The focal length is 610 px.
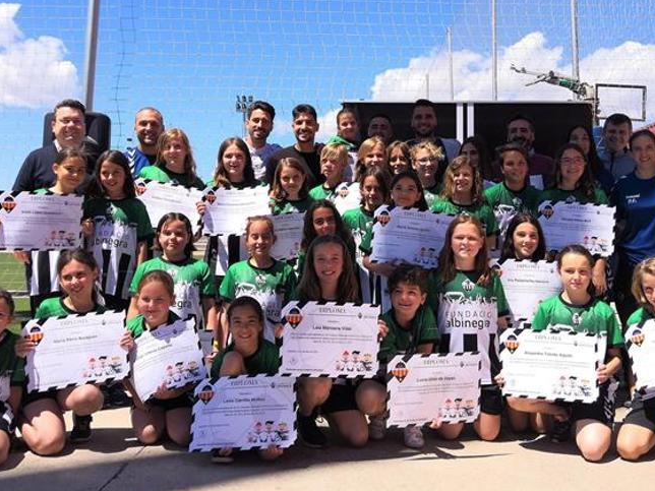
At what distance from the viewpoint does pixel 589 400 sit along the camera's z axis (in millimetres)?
3483

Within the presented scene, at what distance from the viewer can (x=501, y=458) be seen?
347 cm

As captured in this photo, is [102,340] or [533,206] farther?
[533,206]

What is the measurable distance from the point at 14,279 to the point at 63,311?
7.53 meters

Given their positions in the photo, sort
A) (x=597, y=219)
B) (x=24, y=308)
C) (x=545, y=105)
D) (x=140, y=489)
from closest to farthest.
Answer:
(x=140, y=489) < (x=597, y=219) < (x=545, y=105) < (x=24, y=308)

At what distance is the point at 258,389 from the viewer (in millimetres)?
3443

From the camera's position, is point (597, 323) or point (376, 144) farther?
point (376, 144)

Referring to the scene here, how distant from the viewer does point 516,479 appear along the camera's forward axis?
3156mm

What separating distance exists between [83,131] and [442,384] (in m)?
3.26

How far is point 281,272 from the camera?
4204 millimetres

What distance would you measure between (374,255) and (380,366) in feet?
2.62

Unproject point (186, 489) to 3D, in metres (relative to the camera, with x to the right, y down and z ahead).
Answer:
(-0.69, 1.21, 3.03)

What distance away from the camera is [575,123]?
7.48m

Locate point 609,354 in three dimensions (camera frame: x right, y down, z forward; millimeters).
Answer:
(1732, 667, 3683)

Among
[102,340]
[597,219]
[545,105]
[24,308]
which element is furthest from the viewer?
[24,308]

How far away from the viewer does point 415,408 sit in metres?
3.59

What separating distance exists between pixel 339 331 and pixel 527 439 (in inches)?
55.7

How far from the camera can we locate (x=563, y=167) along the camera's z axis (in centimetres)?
452

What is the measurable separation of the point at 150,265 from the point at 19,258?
3.21ft

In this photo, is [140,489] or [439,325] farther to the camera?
[439,325]

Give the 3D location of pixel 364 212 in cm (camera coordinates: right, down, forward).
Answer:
(28, -24, 450)

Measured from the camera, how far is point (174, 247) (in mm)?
4253

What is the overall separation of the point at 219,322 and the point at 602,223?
2859mm
